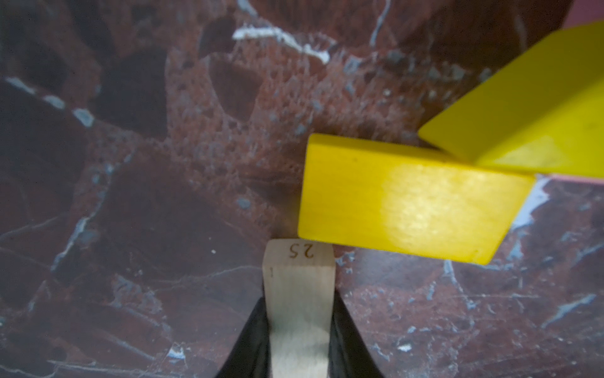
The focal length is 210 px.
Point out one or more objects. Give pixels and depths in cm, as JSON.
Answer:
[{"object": "yellow brick", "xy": [401, 202], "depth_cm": 5.9}, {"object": "yellow wedge", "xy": [522, 107], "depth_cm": 4.0}]

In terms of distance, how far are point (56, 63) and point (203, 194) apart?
0.185 ft

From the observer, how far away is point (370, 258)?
85 mm

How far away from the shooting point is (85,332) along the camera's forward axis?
12.0 cm

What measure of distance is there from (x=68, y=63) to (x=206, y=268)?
0.080 m

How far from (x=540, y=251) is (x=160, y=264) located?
15.2cm

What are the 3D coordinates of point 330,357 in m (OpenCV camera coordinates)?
(0.012, 0.066, 0.087)

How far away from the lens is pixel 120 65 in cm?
6.4

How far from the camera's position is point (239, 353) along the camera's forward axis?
6.4 cm

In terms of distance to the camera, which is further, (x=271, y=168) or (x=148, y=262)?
(x=148, y=262)

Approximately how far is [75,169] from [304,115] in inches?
3.46

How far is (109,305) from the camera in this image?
10.9 cm

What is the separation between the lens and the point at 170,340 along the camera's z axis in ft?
0.381

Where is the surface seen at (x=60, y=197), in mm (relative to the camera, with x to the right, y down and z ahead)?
(-96, 4, 84)

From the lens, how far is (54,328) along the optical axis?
0.120 meters

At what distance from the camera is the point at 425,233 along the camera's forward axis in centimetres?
6.3
